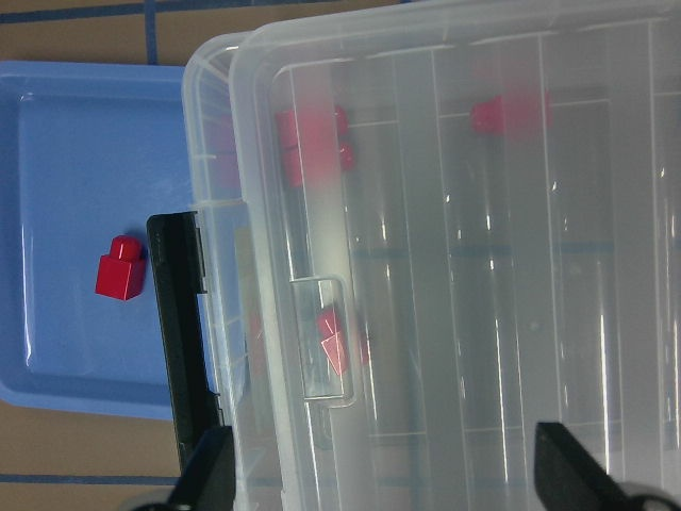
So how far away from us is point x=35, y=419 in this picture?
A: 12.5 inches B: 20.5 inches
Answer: B
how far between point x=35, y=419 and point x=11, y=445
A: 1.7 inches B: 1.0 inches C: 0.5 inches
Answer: A
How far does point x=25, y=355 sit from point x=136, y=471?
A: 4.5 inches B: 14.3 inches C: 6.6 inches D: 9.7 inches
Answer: C
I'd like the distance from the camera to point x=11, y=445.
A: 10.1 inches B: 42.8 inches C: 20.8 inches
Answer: C
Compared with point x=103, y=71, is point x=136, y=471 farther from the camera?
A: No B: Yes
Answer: B
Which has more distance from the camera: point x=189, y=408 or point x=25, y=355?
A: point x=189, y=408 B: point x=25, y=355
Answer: B
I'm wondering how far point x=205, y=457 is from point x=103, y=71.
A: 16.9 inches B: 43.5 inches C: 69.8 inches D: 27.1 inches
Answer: A
